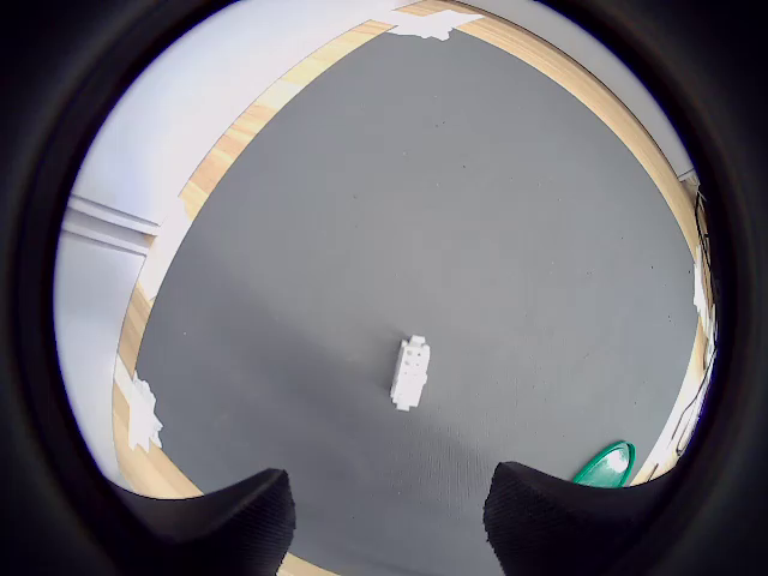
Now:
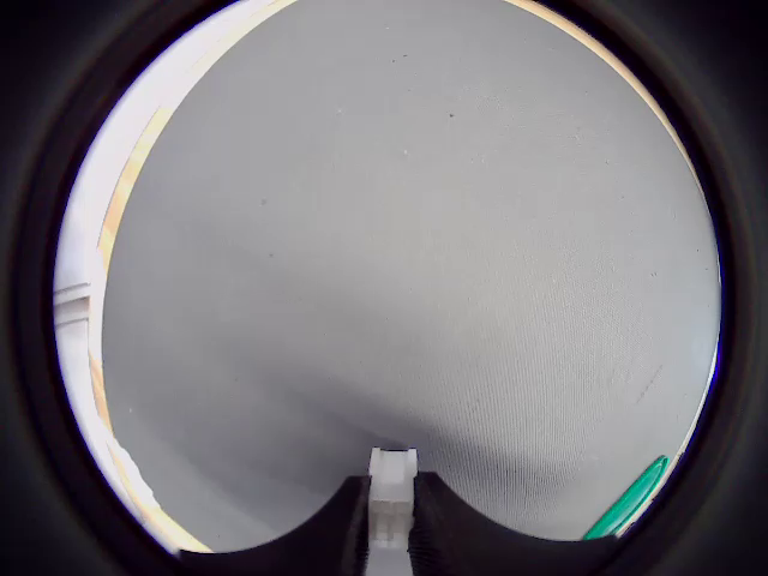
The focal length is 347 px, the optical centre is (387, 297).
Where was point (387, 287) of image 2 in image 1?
[419, 254]
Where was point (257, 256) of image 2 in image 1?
[346, 227]
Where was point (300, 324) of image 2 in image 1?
[367, 268]
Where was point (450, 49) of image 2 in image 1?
[471, 122]
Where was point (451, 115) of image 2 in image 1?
[464, 169]
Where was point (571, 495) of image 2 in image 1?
[531, 431]
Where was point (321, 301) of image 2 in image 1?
[382, 257]
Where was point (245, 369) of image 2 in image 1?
[324, 292]
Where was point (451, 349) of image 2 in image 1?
[449, 292]
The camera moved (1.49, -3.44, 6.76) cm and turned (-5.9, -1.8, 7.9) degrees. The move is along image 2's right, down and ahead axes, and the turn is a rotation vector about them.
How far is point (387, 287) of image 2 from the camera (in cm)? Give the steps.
Match in image 1: (419, 254)
Lens distortion: small
Without the rotation = (419, 254) rotated by (5.9, 1.8, -7.9) degrees = (422, 212)
Disparity in y = 212 - 287 = -75 px
Pixels from centre = 212 - 297 = -85 px
Depth = (focal length × move down - pixels from centre × move ahead) / disparity = (347 × (-3.44) - (-85) × 6.76) / (-75) = (-1193.68 - (-574.6)) / (-75) = -619.08 / (-75) = 8.3 cm
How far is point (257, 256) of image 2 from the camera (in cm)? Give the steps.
Match in image 1: (346, 227)
Lens distortion: too large to triangulate
Estimated depth ≈ 8.3 cm
